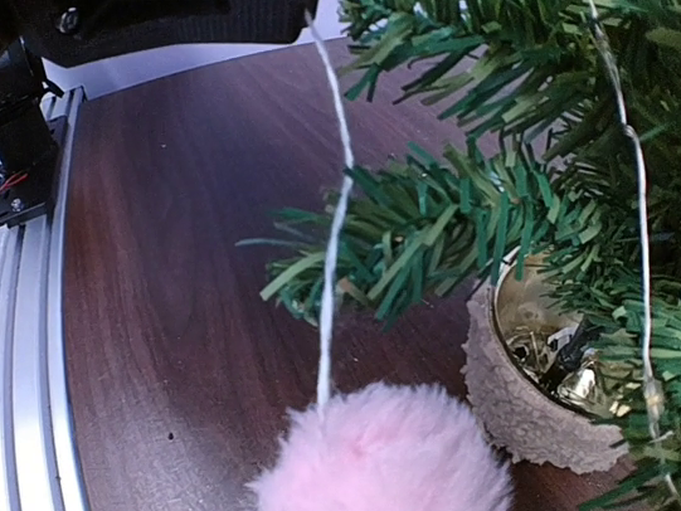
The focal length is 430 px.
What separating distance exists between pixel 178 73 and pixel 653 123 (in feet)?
1.912

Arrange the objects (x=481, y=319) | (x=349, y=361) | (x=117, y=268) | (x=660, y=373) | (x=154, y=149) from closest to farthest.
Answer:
(x=660, y=373) < (x=481, y=319) < (x=349, y=361) < (x=117, y=268) < (x=154, y=149)

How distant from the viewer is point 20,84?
0.288m

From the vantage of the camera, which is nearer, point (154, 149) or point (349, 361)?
point (349, 361)

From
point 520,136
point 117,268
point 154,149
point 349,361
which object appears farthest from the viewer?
point 154,149

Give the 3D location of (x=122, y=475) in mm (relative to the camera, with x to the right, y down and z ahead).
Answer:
(-108, 108, 172)

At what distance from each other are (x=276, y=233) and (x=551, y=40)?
236mm

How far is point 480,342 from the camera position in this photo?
0.521 feet

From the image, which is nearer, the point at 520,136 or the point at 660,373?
the point at 660,373

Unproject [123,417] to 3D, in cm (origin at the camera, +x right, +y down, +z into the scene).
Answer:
(-11.4, 8.5, 19.5)

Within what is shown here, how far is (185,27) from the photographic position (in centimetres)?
8.1

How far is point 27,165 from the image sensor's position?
0.342 meters

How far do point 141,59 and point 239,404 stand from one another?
51.3cm

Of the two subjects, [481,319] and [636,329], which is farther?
[481,319]

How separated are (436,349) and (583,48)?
7.03 inches

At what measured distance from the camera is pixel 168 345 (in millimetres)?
228

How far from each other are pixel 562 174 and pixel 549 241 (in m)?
0.016

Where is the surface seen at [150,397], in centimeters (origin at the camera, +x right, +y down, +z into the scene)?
(-10.2, 7.6, 20.4)

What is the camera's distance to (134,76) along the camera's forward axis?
1.686 feet

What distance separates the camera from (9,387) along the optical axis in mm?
199

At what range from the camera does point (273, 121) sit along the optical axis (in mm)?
406

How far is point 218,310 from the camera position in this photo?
24.5 cm

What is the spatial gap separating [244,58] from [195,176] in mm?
292
